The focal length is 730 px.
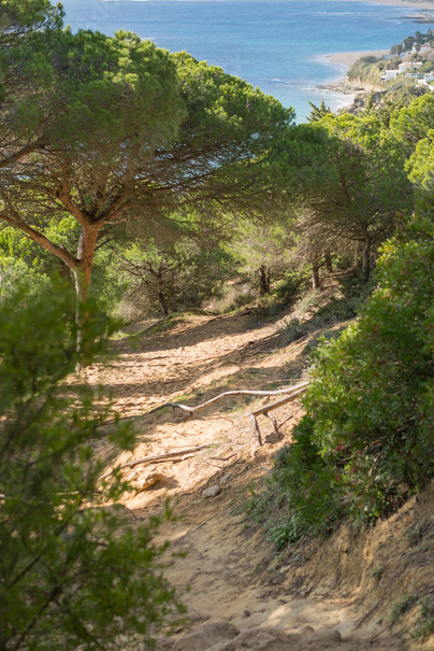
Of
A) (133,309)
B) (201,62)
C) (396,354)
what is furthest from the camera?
(133,309)

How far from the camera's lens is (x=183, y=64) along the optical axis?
47.1ft

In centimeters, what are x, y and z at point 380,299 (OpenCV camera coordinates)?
(121, -19, 537)

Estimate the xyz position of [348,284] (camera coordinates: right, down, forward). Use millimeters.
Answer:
(2993, -926, 16530)

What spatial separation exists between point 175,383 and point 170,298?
9246 millimetres

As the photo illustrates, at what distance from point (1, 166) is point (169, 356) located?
6814mm

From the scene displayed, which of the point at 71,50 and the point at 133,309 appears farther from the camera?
the point at 133,309

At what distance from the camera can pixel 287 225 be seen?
52.2 ft

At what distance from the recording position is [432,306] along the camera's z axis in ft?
15.5

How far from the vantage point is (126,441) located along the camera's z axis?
2.69 meters

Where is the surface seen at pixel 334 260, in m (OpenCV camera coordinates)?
(3.20, -1.75, 19.80)

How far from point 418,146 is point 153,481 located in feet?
42.4

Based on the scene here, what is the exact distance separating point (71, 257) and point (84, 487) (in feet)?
42.9

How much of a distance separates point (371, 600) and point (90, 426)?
3.14 m

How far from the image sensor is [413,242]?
5496 millimetres

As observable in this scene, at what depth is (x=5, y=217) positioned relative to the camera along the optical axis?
44.8ft

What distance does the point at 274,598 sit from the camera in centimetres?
586

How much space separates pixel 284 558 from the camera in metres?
6.35

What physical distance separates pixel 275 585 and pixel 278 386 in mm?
5185

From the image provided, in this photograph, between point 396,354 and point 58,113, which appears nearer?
point 396,354

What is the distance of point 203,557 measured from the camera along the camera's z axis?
7.22m

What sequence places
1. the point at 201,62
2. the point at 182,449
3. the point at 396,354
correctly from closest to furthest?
the point at 396,354
the point at 182,449
the point at 201,62
